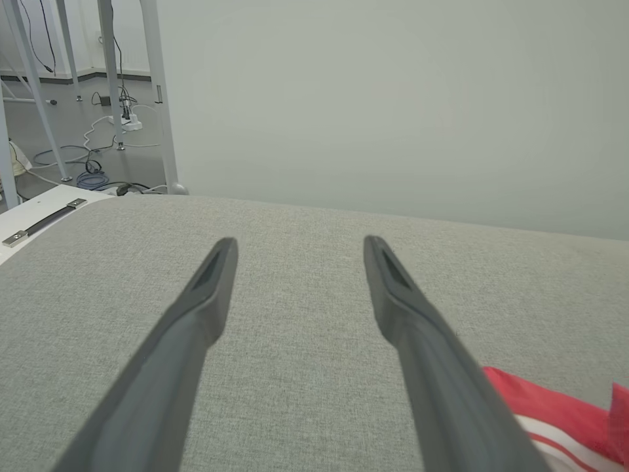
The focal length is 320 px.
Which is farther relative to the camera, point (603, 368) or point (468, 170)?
point (468, 170)

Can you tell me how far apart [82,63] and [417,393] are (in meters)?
3.527

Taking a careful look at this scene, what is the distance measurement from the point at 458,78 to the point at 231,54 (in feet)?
1.279

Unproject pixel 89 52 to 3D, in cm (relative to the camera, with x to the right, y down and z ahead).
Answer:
(-194.3, -159.0, 250.8)

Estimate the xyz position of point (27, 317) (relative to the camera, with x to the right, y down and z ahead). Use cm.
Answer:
(-24.8, 7.1, 25.2)

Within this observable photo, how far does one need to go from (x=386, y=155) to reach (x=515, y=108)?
8.70 inches

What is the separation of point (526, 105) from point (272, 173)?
471 millimetres

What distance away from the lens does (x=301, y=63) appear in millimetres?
541

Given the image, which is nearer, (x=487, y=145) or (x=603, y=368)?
(x=603, y=368)

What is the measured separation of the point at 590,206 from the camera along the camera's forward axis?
650 millimetres

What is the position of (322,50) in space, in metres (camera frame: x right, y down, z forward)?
(0.013, -0.312, 0.527)

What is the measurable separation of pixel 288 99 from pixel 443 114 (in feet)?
0.905

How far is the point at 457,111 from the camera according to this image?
0.565m

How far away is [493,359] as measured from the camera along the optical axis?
26.8 centimetres

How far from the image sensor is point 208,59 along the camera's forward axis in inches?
21.72

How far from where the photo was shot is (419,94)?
553mm

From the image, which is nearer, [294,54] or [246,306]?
[246,306]

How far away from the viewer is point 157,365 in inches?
2.44

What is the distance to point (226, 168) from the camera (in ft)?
2.226

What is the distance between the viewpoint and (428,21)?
48.9 cm

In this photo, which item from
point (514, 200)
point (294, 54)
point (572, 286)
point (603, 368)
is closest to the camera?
point (603, 368)

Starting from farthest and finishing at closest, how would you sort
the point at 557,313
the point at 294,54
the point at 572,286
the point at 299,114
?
the point at 299,114 > the point at 294,54 > the point at 572,286 > the point at 557,313

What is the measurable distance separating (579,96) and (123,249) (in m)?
0.719
